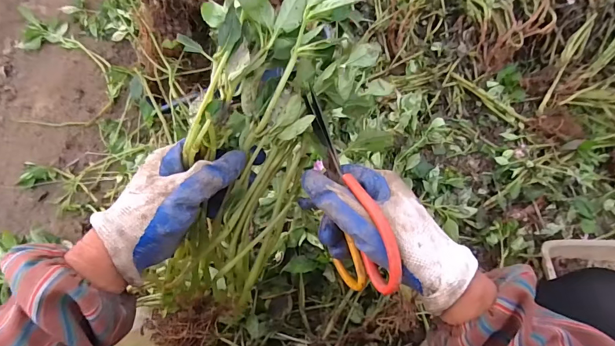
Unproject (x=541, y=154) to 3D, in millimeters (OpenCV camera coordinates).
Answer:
(481, -39, 742)

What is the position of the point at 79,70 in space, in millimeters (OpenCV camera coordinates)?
(-536, -240, 849)

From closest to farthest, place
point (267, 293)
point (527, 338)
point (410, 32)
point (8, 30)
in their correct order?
point (527, 338) → point (267, 293) → point (410, 32) → point (8, 30)

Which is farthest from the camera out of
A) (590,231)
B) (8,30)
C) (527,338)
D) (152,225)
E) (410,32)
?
(8,30)

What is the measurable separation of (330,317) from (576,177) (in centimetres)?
57.3

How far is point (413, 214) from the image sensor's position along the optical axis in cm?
26.3

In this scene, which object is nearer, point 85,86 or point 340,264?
point 340,264

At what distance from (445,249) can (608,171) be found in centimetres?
70.4

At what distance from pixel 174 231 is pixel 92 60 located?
784 mm

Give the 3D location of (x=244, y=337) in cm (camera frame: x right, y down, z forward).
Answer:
(-10.0, 26.0, 57.1)

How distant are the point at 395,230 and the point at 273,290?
36.4 cm

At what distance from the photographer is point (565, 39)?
76.5cm

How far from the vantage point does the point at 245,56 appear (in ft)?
0.934

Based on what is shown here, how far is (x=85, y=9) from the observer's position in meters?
0.908

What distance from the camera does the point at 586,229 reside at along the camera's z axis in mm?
688

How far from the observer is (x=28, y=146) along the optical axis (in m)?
0.771

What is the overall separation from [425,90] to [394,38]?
139mm

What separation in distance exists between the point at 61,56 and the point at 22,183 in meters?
0.336

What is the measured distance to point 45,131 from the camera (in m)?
0.787

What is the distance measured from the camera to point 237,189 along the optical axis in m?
0.302

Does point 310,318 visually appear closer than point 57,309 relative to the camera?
No

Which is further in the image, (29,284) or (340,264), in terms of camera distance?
(340,264)

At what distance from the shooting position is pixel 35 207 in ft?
2.328
